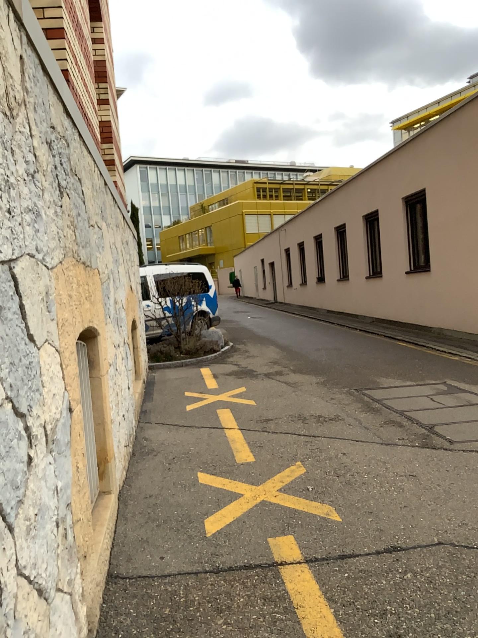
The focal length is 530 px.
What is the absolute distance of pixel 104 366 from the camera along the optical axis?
3283 mm

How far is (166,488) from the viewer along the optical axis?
12.0 feet

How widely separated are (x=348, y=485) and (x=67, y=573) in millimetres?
2216

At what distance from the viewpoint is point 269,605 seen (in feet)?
7.65

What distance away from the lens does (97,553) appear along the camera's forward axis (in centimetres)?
223

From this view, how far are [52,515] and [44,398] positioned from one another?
373mm

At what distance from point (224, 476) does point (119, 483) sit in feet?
2.44

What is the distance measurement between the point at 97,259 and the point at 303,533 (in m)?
2.08

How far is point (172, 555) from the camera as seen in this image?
280cm

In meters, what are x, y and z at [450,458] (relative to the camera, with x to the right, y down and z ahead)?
(1.59, 1.10, 3.98)

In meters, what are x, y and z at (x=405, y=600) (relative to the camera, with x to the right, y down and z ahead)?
(0.74, 1.26, 2.33)

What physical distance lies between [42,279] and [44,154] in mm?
586

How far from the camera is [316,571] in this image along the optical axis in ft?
8.50

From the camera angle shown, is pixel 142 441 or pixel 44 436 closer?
pixel 44 436

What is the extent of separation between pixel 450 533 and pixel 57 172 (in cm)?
269

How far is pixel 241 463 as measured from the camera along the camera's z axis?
4109 mm

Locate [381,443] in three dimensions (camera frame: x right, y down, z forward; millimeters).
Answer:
(1183, 1087, 4398)

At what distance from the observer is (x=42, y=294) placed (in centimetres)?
175

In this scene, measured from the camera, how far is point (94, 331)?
3.12 meters
